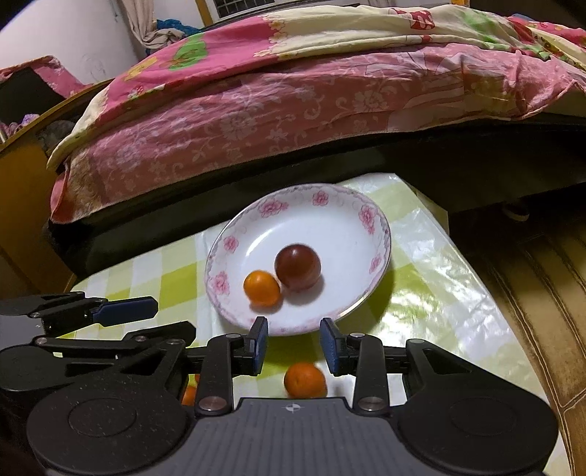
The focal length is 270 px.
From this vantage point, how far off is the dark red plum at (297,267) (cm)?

Its depth is about 24 centimetres.

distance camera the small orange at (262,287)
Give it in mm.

The camera is 238 millimetres from the small orange at (262,287).

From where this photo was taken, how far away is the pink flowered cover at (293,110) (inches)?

It's roughly 11 inches from the lens.

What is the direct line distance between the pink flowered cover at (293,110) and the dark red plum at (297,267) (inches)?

Around 8 inches, point to point.

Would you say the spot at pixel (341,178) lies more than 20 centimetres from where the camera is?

Yep

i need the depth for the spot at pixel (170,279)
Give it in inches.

That's 13 inches.

